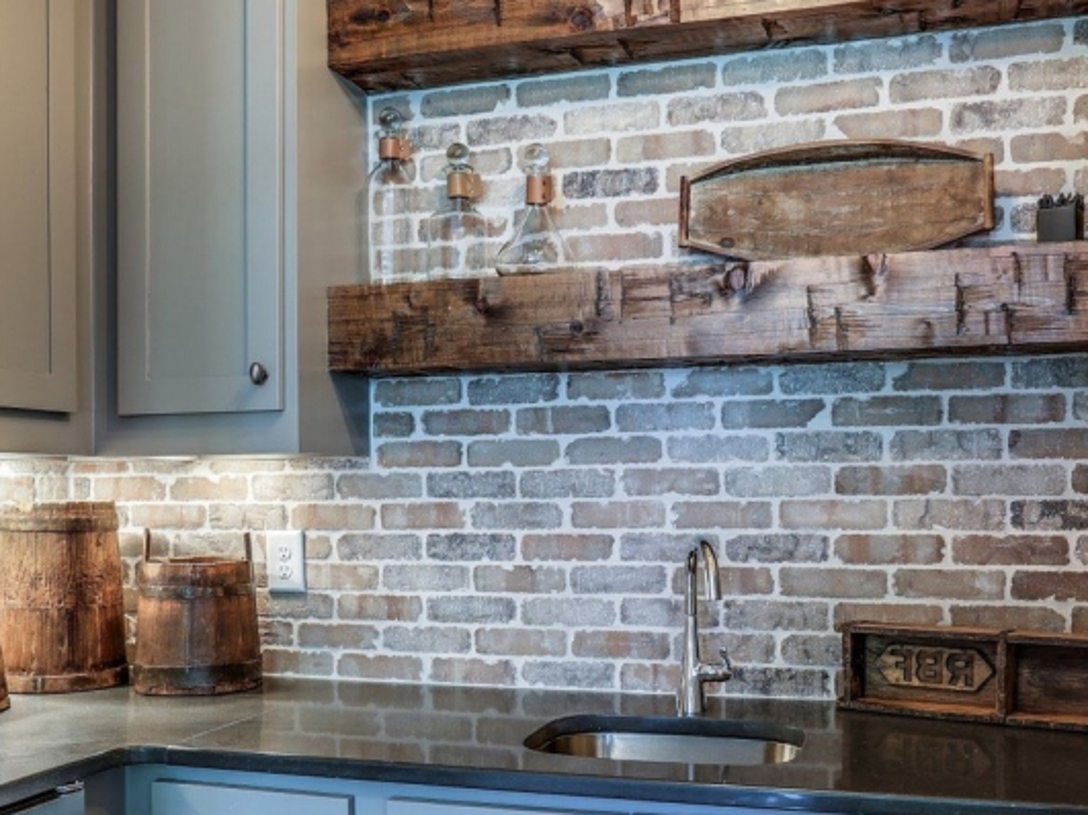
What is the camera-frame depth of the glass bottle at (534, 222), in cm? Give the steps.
Edge pixels: (540, 146), (505, 275)
True size across the view ≈ 25.2 cm
Size in pixels = √((540 − 505)² + (275 − 146)²) = 134 px
Focal length ≈ 1210 px
Distance = focal length × true size / size in pixels = 1210 × 25.2 / 134 = 227.6 cm
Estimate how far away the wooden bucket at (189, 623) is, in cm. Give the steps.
Edge pixels: (149, 532), (149, 696)
True size across the view ≈ 31.7 cm
Size in pixels = 696 − 532 = 164 px
Distance = focal length × true size / size in pixels = 1210 × 31.7 / 164 = 233.9 cm
